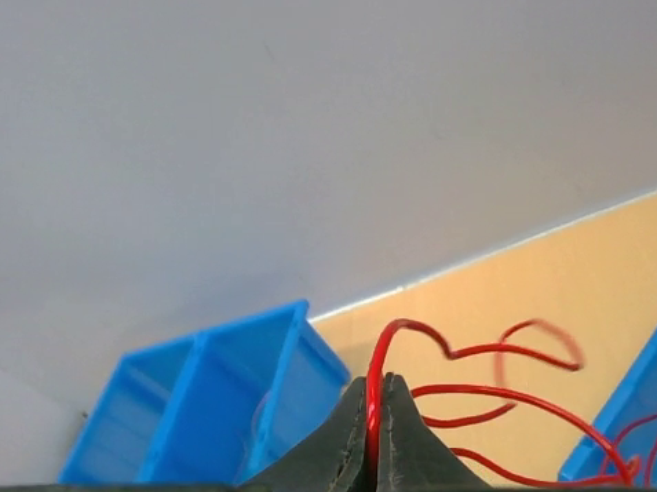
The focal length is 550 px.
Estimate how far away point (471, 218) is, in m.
0.650
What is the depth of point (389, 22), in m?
0.491
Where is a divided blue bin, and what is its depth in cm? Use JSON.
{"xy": [205, 405], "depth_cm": 61.3}
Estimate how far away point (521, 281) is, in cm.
62.5
